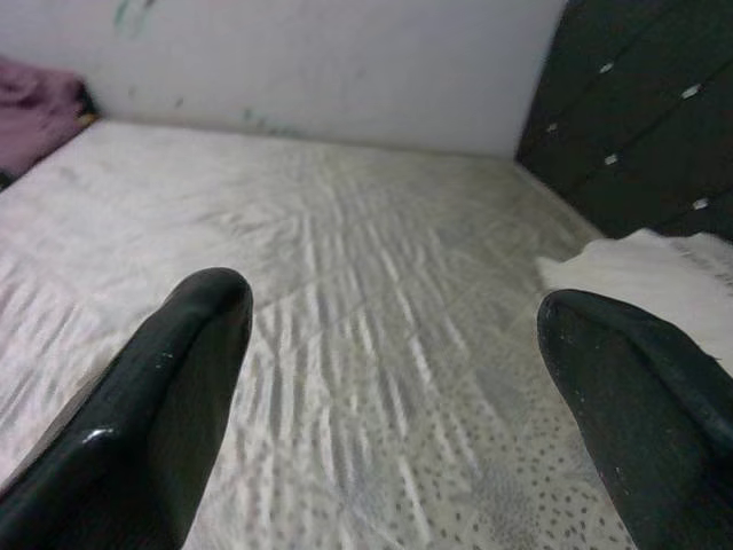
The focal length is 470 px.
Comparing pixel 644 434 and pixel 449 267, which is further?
pixel 449 267

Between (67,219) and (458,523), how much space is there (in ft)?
2.62

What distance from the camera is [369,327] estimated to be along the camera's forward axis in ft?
2.30

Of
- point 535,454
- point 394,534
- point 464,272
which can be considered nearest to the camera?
point 394,534

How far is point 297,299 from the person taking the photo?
726 mm

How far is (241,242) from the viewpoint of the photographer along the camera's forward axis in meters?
0.84

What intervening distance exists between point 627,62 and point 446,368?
885 millimetres

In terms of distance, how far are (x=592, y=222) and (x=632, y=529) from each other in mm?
1208

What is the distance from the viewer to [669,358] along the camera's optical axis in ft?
0.23

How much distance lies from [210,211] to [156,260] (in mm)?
193

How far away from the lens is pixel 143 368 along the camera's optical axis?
0.212ft

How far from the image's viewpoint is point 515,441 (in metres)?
0.56

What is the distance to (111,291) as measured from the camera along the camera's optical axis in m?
0.68

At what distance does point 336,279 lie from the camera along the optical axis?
791 millimetres

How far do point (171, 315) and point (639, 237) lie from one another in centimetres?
90.2

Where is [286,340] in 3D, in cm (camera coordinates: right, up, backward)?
(-11.2, -9.4, -64.5)

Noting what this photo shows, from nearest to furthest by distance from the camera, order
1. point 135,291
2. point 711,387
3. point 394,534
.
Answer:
point 711,387, point 394,534, point 135,291

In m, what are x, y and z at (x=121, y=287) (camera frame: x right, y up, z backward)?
(-0.366, -0.021, -0.690)

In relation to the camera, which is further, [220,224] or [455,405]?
[220,224]

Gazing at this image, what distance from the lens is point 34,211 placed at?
82.7cm

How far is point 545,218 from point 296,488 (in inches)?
36.95

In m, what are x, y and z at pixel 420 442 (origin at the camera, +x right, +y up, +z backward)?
(0.062, -0.197, -0.538)

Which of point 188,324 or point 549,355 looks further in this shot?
point 549,355
